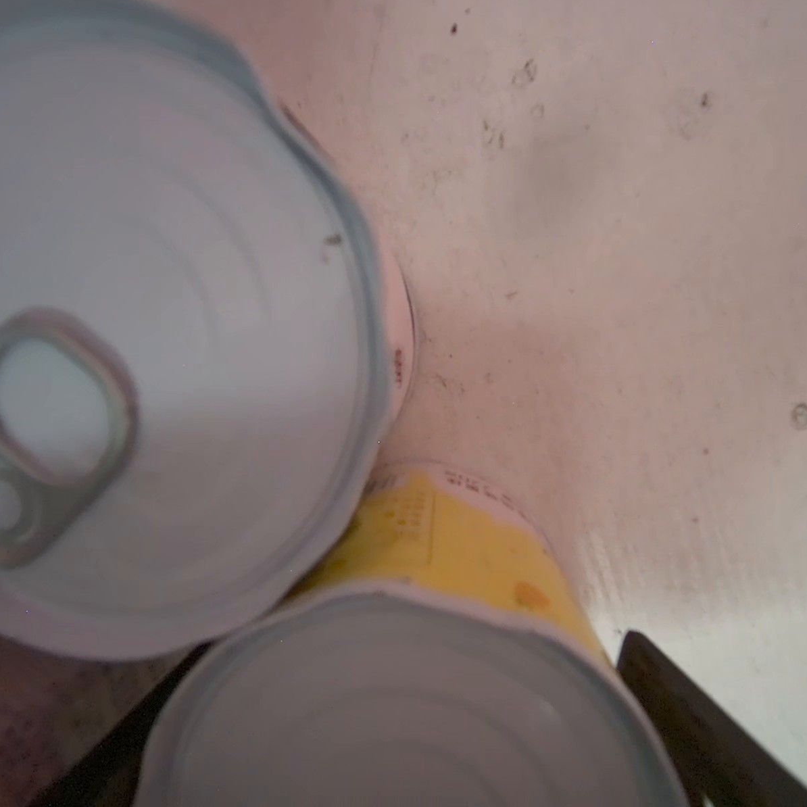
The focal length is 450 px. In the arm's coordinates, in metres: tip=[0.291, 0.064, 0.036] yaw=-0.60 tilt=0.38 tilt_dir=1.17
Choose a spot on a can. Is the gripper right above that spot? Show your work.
Can: at (92, 363)
Spot straight below the gripper: (418, 592)
Gap right in the image ≈ -0.037 m
Gap up in the image ≈ 0.058 m
Image right, in the arm's axes = (cos(yaw), sin(yaw)) = (cos(-0.60), sin(-0.60)) = (0.825, -0.565)
Image up, in the arm's axes = (-sin(yaw), cos(yaw)) = (0.565, 0.825)
Move = gap right × image right + gap up × image up = -0.037 × (0.825, -0.565) + 0.058 × (0.565, 0.825) = (0.002, 0.069) m
New position = tip + move = (0.291, 0.064) + (0.002, 0.069) = (0.293, 0.133) m
Distance to move = √(0.002² + 0.069²) = 0.069 m
Lined up (within 0.02 m)? 0.069 ≥ 0.02, so no
